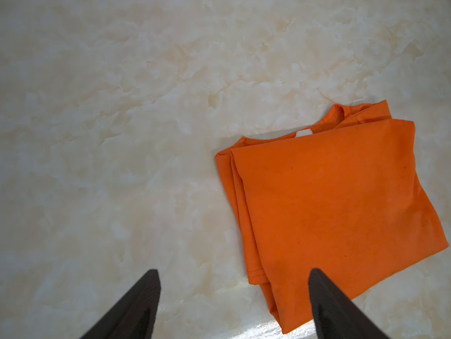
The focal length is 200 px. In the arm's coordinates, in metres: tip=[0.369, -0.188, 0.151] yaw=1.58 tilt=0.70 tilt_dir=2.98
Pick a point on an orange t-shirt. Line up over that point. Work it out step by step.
Orange t-shirt: at (331, 205)
Going straight down, the gripper lands at: (219, 243)
Error right in the picture ~ 0.136 m
Error up in the picture ~ 0.041 m
Picture right, in the arm's axes = (cos(yaw), sin(yaw)) = (cos(1.58), sin(1.58)) = (-0.009, 1.000)
Picture up, in the arm's axes = (-sin(yaw), cos(yaw)) = (-1.000, -0.009)
Move = error right * picture right + error up * picture up = 0.136 * (-0.009, 1.000) + 0.041 * (-1.000, -0.009) = (-0.042, 0.136) m
New position = tip + move = (0.369, -0.188) + (-0.042, 0.136) = (0.327, -0.052) m
Distance to move = sqrt((-0.042)**2 + 0.136**2) = 0.142 m
Lined up before the move (within 0.02 m)? 0.142 >= 0.02, so no
